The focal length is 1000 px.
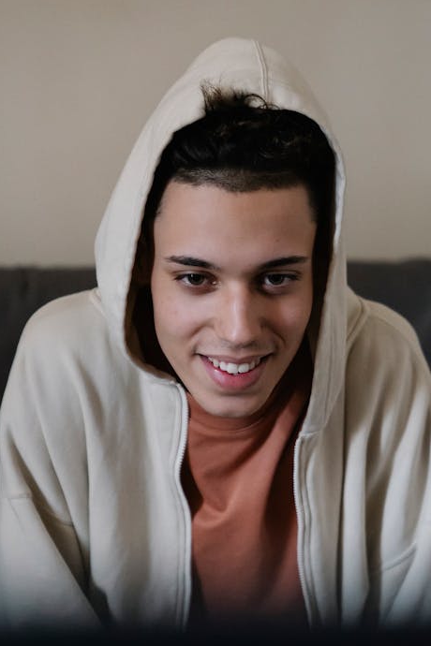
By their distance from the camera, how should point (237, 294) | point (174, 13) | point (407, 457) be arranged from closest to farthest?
point (237, 294)
point (407, 457)
point (174, 13)

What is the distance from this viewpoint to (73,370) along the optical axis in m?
1.25

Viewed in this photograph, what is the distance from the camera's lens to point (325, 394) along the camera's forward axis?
1212 millimetres

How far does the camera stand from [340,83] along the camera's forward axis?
1.93m

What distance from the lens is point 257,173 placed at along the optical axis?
1084 mm

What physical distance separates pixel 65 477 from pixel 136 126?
867 mm

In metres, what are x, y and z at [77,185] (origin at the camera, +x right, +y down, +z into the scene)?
(-0.27, -0.26, 1.95)

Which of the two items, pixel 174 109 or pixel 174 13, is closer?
pixel 174 109

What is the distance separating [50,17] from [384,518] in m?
1.10

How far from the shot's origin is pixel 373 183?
78.7 inches

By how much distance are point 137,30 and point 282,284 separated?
919 mm

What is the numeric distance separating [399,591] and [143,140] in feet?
2.25

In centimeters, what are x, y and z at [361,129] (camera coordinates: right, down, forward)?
(29, -38, 196)

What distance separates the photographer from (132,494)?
1.30 meters

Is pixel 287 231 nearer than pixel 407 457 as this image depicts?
Yes

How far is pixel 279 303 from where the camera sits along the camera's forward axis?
1.13 metres

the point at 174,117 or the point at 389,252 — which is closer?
the point at 174,117

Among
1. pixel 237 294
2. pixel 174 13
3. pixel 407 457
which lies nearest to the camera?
pixel 237 294

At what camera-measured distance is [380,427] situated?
1.32 meters

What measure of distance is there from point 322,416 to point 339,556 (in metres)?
0.23

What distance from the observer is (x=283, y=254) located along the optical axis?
1087mm

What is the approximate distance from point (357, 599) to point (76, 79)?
3.58 feet

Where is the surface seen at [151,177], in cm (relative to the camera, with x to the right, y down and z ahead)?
(-7, -16, 111)
